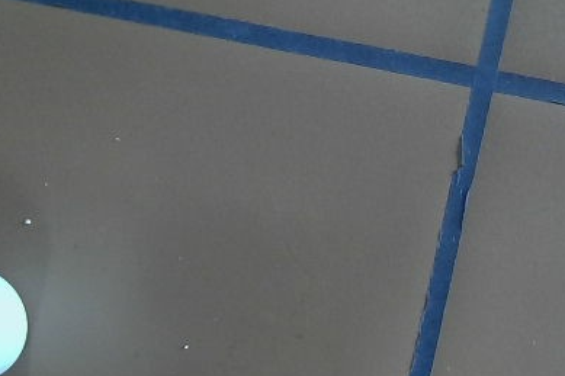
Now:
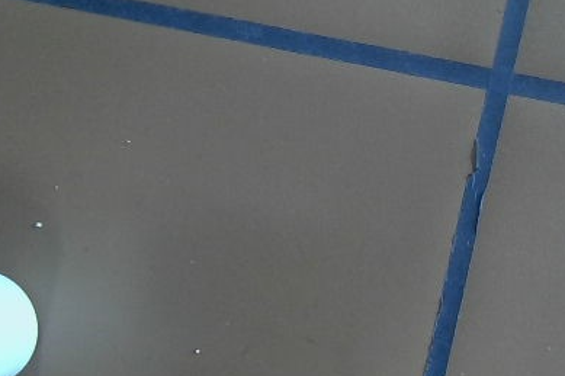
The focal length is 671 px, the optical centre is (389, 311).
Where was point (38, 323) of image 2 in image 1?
[28, 319]
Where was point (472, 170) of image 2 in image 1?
[457, 167]
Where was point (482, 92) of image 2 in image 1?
[467, 89]
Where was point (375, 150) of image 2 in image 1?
[362, 147]
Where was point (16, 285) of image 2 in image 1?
[6, 282]
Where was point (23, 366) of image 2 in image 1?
[13, 362]
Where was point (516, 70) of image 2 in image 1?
[500, 68]
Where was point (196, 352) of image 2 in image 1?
[185, 347]
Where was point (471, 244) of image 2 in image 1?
[457, 240]
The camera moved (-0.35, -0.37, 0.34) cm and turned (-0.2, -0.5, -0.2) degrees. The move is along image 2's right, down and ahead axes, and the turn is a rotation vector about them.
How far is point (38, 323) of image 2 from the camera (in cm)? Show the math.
Match in image 1: (28, 319)
Lens distortion: small
Without the rotation = (28, 319) rotated by (0.2, 0.5, 0.2) degrees = (36, 315)
Parallax in y = 315 − 323 = -8 px, too small to triangulate
Estimated depth ≈ 33.3 cm
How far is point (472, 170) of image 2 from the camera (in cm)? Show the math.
Match in image 1: (457, 167)
Lens distortion: small
Without the rotation = (457, 167) rotated by (0.2, 0.5, 0.2) degrees = (463, 165)
Parallax in x = 463 − 472 = -9 px, too small to triangulate
Estimated depth ≈ 31.8 cm
